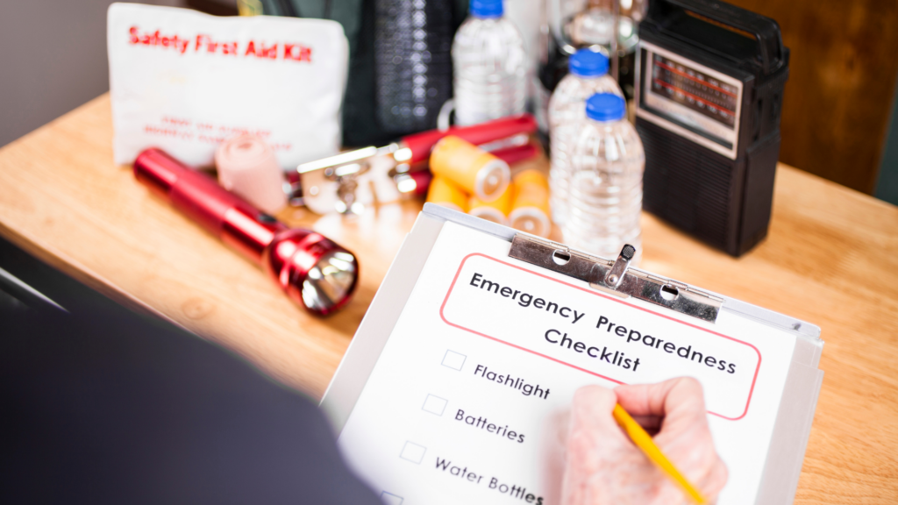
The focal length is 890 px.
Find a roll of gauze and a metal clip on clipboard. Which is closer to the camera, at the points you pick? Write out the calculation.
Roll of gauze: pixel (252, 172), depth ≈ 68.1 cm
Metal clip on clipboard: pixel (616, 277), depth ≈ 45.3 cm
Compare the depths: 45.3 < 68.1
Closer: metal clip on clipboard
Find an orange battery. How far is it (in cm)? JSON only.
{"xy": [470, 168], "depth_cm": 66.5}
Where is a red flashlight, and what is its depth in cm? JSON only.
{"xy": [256, 233], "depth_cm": 64.3}
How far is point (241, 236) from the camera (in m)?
0.652
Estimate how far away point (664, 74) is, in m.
0.618
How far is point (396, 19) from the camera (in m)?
0.727
